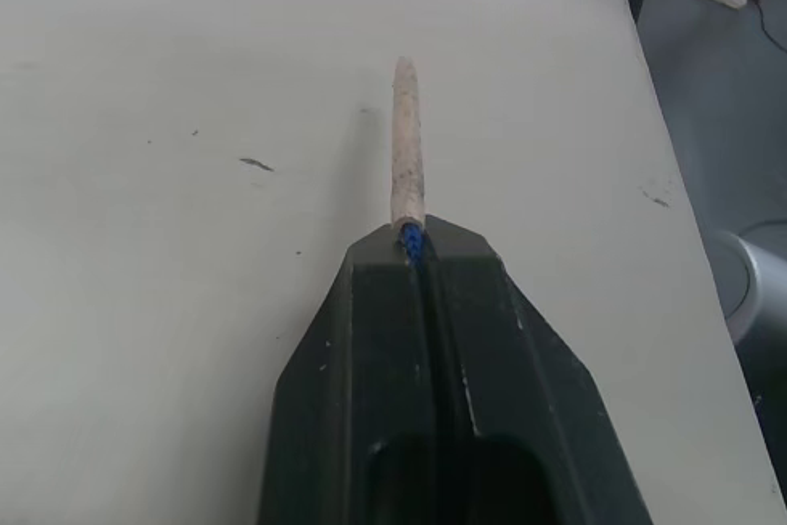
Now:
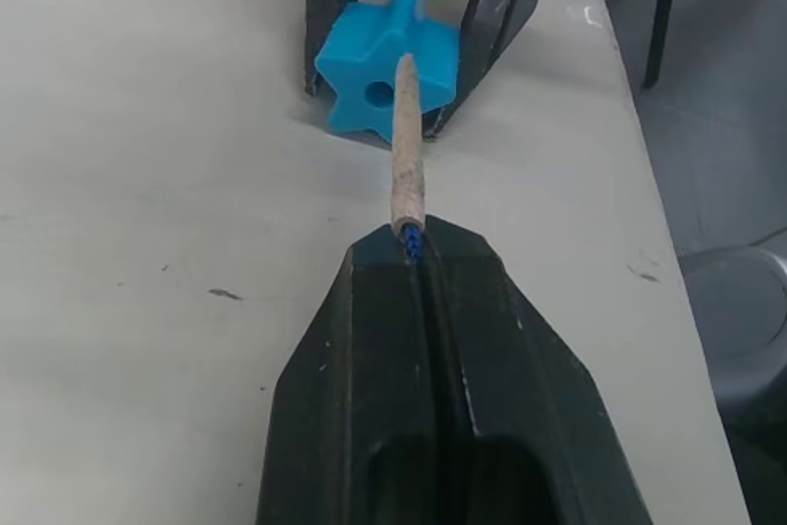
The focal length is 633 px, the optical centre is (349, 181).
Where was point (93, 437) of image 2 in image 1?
[122, 277]
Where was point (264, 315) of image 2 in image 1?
[294, 186]
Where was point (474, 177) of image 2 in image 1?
[496, 93]
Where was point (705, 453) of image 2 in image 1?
[714, 357]
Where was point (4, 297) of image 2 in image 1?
[25, 137]
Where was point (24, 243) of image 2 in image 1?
[47, 90]
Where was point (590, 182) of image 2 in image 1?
[604, 113]
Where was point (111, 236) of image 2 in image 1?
[138, 96]
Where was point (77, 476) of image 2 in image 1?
[105, 310]
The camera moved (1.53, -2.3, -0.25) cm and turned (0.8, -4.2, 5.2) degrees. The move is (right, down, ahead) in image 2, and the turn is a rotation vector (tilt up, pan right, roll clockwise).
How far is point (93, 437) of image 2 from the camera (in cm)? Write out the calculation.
Same point in image 1: (122, 277)
Lens distortion: small
With the camera's turn undone = (122, 277) rotated by (-0.8, 4.2, -5.2) degrees = (182, 301)
Shift in y = 301 - 437 = -136 px
Pixels from centre = 301 - 181 = 120 px
Depth = (focal length × move down - pixels from centre × move ahead) / shift = (633 × (-2.3) - 120 × (-0.25)) / (-136) = (-1455.9 - (-30)) / (-136) = -1425.9 / (-136) = 10.5 cm
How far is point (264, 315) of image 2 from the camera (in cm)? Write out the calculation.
Same point in image 1: (294, 186)
Lens distortion: small
With the camera's turn undone = (294, 186) rotated by (-0.8, 4.2, -5.2) degrees = (342, 198)
Shift in y = 198 - 315 = -117 px
Pixels from centre = 198 - 181 = 17 px
Depth = (focal length × move down - pixels from centre × move ahead) / shift = (633 × (-2.3) - 17 × (-0.25)) / (-117) = (-1455.9 - (-4.25)) / (-117) = -1451.65 / (-117) = 12.4 cm
